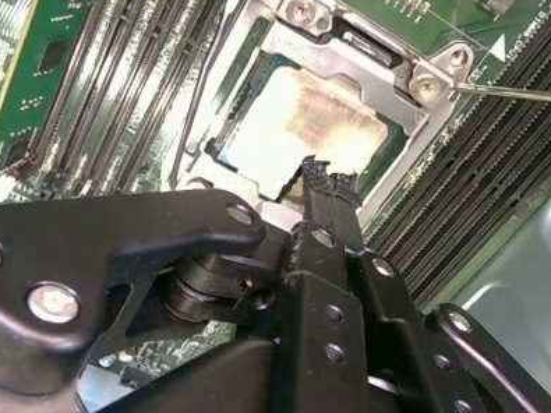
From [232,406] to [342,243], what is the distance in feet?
0.22

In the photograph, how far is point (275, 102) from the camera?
0.18m

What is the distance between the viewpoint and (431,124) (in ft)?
0.61

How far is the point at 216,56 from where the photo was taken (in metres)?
0.17

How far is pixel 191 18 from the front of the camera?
0.554 ft

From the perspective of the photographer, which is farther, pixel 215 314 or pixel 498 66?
pixel 498 66

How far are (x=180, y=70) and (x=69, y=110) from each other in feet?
0.13

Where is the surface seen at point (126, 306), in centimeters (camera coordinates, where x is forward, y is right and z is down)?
(9.3, -2.5, 1.7)

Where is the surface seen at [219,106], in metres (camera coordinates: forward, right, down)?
(0.181, -0.018, -0.032)

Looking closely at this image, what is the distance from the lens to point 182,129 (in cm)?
18.6

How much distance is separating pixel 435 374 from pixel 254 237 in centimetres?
4.3

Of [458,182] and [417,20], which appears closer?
[417,20]

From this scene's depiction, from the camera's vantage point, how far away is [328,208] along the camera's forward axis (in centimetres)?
14.7

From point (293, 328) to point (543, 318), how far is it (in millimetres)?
133

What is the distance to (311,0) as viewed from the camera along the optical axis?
6.42 inches

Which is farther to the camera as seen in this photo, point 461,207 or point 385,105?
point 461,207

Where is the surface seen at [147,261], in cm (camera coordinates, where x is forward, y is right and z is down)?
(9.1, -2.1, 0.9)

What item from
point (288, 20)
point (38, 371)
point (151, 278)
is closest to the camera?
point (38, 371)

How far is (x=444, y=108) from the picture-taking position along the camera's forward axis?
18.2 cm

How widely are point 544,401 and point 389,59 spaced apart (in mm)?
109

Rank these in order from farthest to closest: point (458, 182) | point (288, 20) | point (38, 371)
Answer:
point (458, 182), point (288, 20), point (38, 371)

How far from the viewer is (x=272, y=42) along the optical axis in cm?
16.8

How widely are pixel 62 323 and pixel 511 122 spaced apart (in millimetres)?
163
